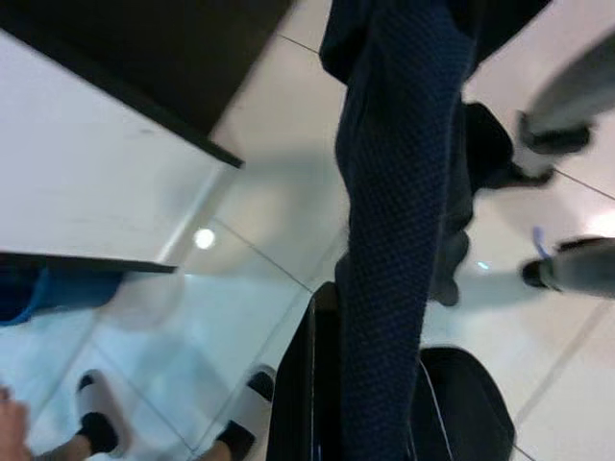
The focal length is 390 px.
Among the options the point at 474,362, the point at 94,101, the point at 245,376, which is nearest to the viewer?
the point at 474,362

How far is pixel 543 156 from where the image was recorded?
21.94 inches

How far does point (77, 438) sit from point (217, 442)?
34.9 cm

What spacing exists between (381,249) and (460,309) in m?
0.795

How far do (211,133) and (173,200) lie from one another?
233 mm

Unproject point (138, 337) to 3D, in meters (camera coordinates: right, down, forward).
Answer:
(-0.451, 0.285, 1.018)

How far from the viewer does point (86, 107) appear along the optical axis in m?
0.628

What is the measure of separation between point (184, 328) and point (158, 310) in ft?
0.303

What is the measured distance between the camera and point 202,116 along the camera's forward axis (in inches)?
37.45

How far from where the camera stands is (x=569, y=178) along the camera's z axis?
0.761 meters

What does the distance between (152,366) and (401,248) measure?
3.551ft

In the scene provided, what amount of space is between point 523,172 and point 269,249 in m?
0.557

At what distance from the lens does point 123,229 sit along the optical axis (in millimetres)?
820

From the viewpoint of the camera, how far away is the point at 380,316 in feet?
0.198

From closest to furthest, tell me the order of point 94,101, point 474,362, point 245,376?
point 474,362
point 94,101
point 245,376

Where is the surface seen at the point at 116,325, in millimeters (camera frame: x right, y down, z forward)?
(-521, 258, 1042)

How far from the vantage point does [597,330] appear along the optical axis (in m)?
0.715

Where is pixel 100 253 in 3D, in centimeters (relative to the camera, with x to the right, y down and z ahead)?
(-43.7, 5.0, 80.8)

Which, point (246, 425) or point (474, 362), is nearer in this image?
point (474, 362)

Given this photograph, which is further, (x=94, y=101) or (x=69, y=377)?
(x=69, y=377)

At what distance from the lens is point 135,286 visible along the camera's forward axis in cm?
103.4

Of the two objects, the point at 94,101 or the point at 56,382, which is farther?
the point at 56,382

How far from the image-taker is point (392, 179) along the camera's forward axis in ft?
0.203
